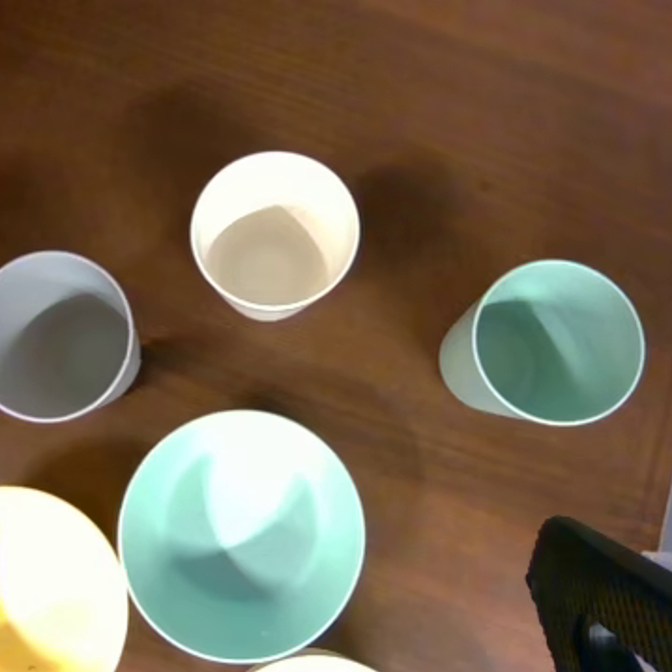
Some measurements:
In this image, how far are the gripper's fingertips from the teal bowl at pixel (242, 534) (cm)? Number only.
25.5
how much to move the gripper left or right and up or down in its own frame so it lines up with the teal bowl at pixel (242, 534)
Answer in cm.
left: 0.3, then down: 17.5
